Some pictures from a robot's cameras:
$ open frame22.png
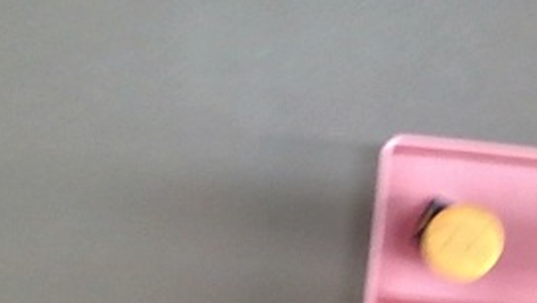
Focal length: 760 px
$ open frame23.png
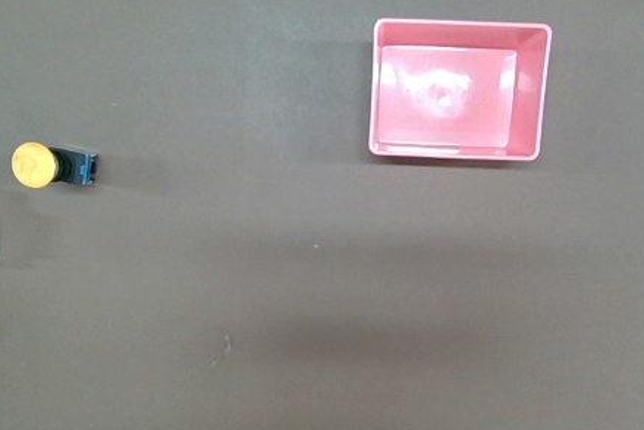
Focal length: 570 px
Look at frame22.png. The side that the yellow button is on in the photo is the right.
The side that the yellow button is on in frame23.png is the left.
